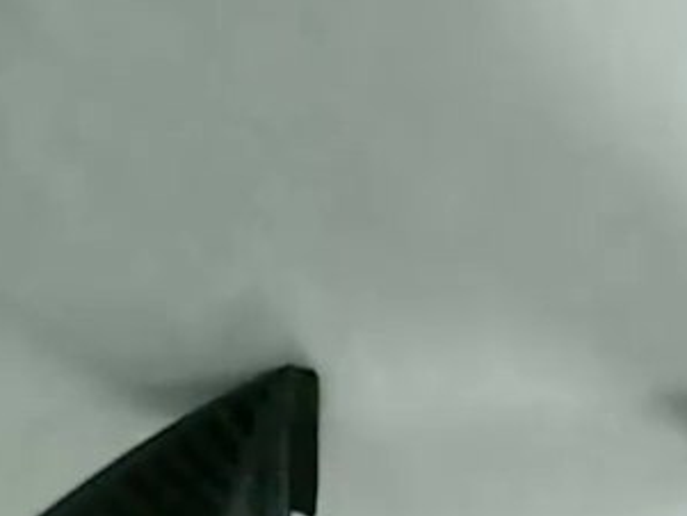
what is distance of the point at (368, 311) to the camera about 11.3 cm
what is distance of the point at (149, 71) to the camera about 10.4 cm
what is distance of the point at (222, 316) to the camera about 11.4 cm
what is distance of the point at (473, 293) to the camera about 11.1 cm
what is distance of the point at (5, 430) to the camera about 12.1 cm
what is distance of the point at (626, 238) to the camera about 10.8 cm
